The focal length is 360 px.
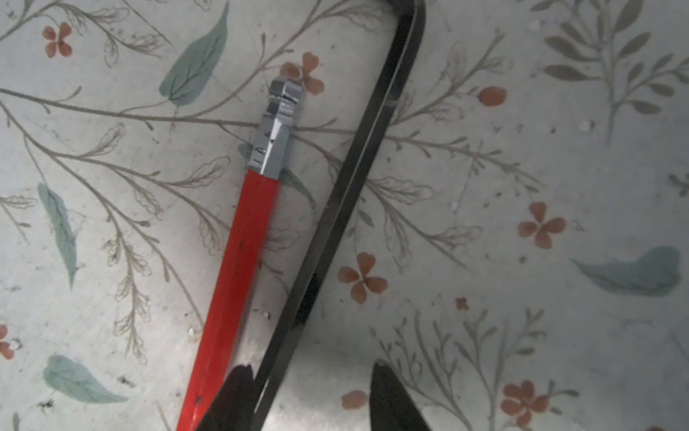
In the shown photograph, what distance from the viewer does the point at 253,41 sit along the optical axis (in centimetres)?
11.0

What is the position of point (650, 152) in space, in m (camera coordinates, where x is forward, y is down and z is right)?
(0.110, -0.018, 0.087)

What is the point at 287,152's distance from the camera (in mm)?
110

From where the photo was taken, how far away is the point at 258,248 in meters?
0.110

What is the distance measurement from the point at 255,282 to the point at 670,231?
123mm

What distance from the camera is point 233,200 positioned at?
115 mm

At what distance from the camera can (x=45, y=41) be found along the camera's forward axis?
0.366ft

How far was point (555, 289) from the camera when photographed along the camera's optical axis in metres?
0.114

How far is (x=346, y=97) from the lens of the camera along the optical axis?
11.1 centimetres

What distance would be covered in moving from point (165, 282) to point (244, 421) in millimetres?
59

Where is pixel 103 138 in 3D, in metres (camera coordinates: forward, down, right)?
(0.114, -0.025, -0.083)

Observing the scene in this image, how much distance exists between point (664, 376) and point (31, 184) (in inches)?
8.16

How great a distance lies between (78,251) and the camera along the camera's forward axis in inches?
4.65

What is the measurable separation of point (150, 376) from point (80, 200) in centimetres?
6.1

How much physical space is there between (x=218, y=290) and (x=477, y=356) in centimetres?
8.1

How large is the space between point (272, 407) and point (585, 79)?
0.439ft

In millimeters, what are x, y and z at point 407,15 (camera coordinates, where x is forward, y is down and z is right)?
(106, -57, 19)

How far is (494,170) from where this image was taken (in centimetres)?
11.1
